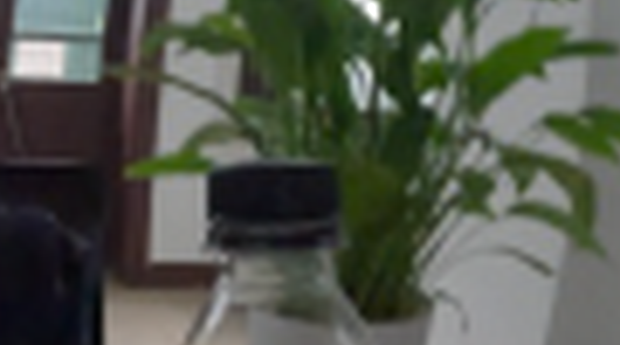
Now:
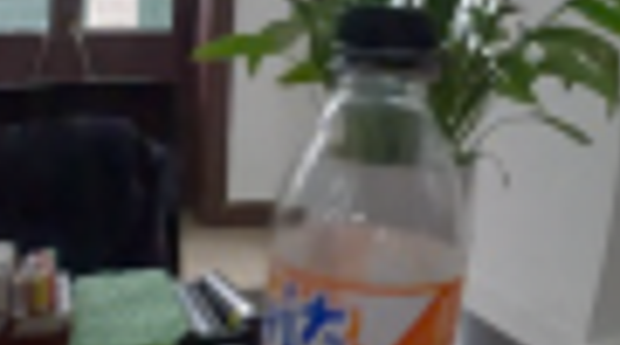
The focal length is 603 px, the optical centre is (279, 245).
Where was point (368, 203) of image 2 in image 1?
moved
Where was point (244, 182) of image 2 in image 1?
[168, 244]
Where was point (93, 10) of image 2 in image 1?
[20, 57]
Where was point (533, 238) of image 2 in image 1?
[469, 324]
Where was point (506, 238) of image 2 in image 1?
[440, 322]
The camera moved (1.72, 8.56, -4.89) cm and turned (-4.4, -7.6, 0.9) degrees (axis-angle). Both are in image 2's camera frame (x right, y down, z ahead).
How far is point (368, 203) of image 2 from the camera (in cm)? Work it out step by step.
In image 1: it moved, so can't triangulate
Depth by eye ≈ 14.8 cm
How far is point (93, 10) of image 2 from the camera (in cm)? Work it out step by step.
In image 1: (20, 57)
Lens distortion: too large to triangulate
Depth by eye ≈ 328.8 cm
